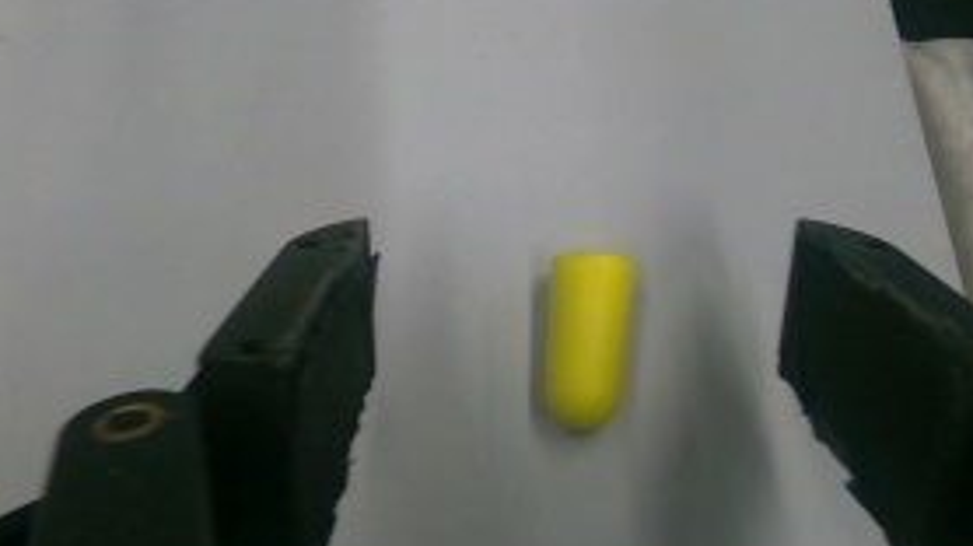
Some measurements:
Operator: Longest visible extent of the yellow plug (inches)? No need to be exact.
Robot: Somewhere around 1 inch.
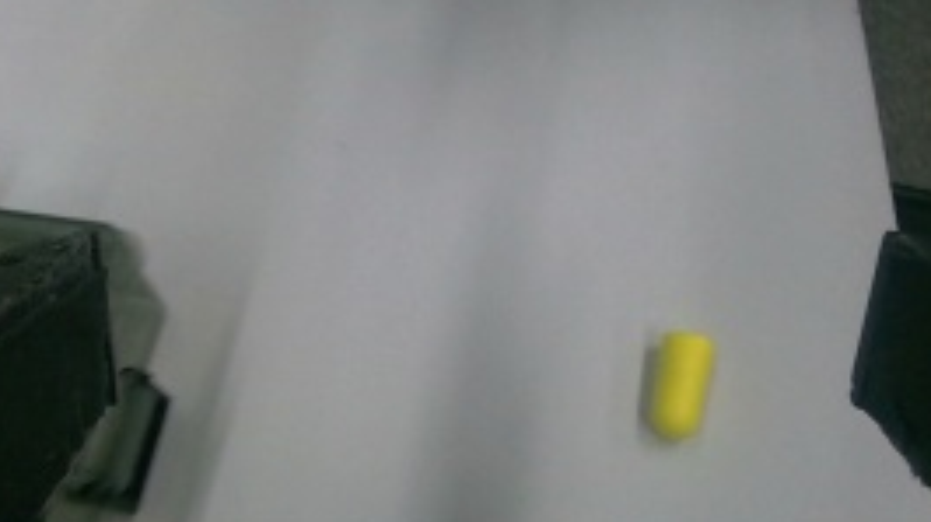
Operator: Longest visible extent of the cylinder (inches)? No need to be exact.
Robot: Somewhere around 1 inch.
